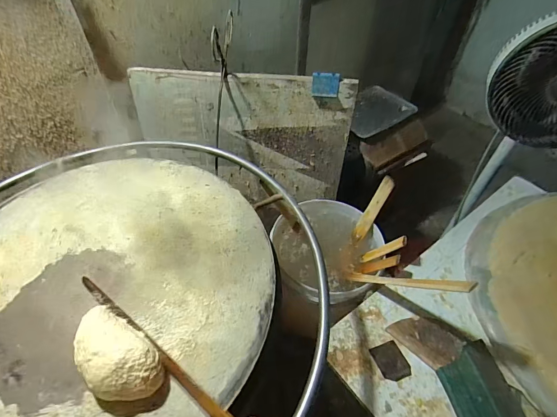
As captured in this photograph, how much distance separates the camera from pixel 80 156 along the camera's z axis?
2.806 feet

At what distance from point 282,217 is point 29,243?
0.573 metres

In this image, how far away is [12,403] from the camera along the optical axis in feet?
1.504

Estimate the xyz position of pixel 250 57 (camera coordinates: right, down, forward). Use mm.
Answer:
(-100, -525, 1198)

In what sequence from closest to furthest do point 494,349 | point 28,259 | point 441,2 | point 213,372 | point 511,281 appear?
point 213,372 < point 28,259 < point 494,349 < point 511,281 < point 441,2

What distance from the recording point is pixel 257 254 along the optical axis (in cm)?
63.2

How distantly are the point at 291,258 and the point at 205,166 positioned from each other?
41.2cm

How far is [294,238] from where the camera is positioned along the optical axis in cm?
91.1

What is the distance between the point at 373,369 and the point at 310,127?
619 mm

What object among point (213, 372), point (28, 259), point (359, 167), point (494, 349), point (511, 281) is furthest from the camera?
point (359, 167)

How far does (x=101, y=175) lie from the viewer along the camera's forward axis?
29.64 inches

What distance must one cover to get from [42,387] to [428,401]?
0.654 meters

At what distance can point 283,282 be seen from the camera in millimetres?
832

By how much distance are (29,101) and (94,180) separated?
0.969 ft

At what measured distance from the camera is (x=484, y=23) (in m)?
2.258

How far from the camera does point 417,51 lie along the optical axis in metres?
1.922

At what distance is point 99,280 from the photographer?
576mm

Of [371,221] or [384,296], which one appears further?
[371,221]

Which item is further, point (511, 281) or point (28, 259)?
point (511, 281)

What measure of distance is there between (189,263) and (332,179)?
0.596 meters

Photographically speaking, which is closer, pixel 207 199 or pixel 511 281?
pixel 207 199

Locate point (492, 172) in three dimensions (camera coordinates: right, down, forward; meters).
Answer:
(0.678, -0.115, 1.164)

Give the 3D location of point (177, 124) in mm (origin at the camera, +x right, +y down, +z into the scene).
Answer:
(-294, -245, 985)
